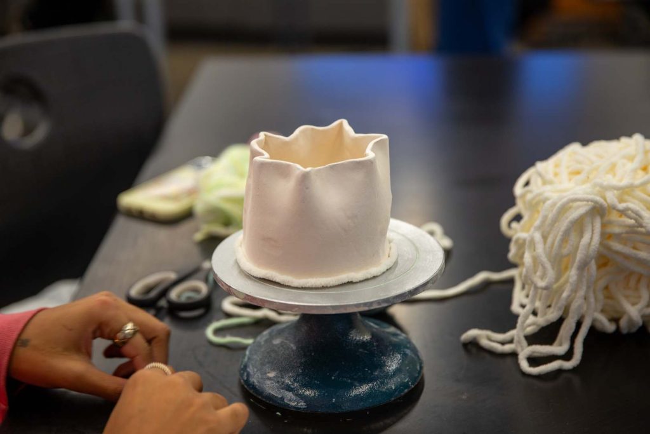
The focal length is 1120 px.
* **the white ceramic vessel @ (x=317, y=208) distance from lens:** 80 cm
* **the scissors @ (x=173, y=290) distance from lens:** 99 cm
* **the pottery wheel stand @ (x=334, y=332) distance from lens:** 86 cm
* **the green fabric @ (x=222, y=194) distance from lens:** 110 cm
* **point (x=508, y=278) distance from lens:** 101 cm
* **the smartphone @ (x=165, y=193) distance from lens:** 120 cm
